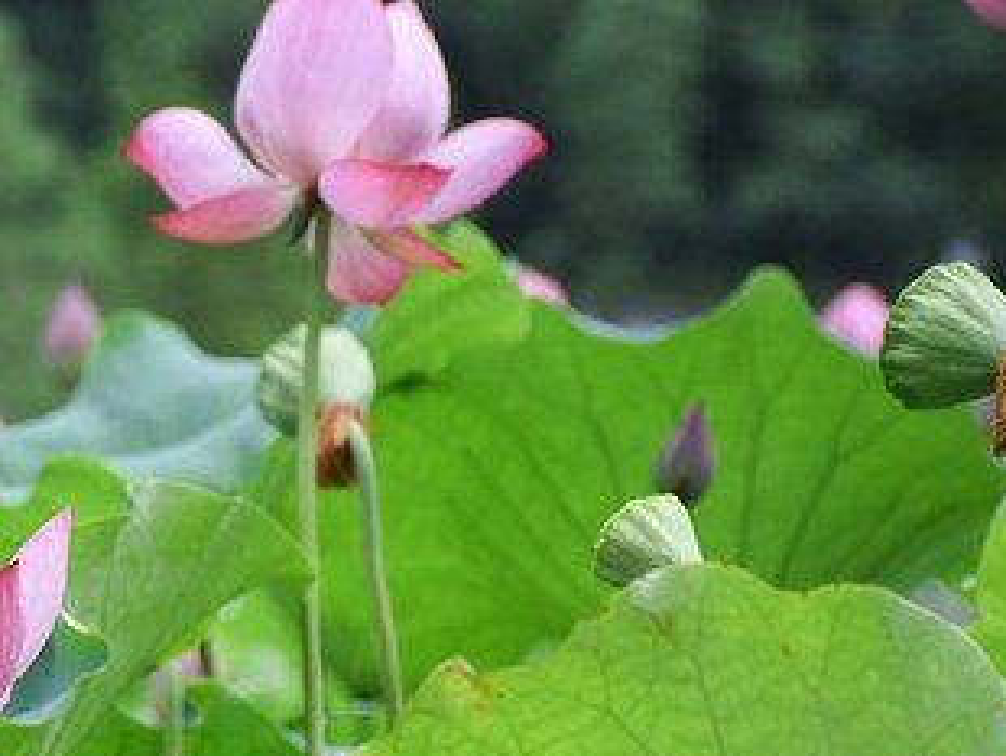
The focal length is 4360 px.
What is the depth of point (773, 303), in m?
2.427
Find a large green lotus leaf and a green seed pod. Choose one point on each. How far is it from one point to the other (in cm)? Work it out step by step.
Large green lotus leaf: pixel (595, 449), depth ≈ 248.0 cm
Green seed pod: pixel (949, 339), depth ≈ 165.4 cm
Gap across the image ≈ 2.2 cm
Depth gap = 248.0 − 165.4 = 82.6 cm
Total distance = √(gap across the image² + depth gap²) = √(2.2² + 82.6²) = 82.6 cm
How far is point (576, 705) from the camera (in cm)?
149.7
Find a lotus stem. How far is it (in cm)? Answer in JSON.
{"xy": [313, 524], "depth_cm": 185.9}
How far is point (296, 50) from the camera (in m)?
1.843
